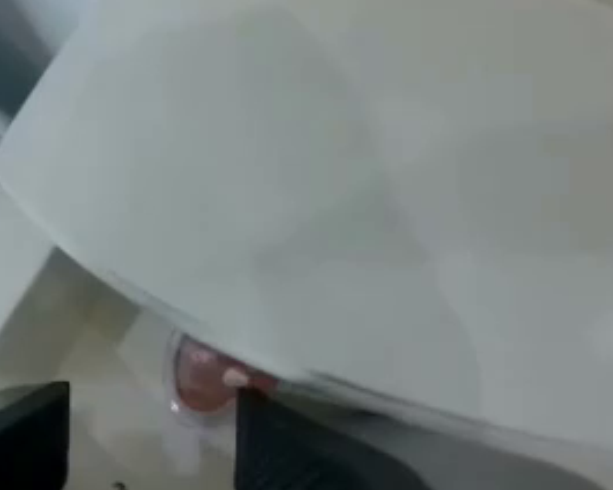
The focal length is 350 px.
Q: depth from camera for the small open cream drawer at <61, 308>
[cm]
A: 12.6 cm
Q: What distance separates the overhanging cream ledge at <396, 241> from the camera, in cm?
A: 8.8 cm
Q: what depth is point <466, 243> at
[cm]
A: 8.7 cm
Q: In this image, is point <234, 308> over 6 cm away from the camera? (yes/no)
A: Yes
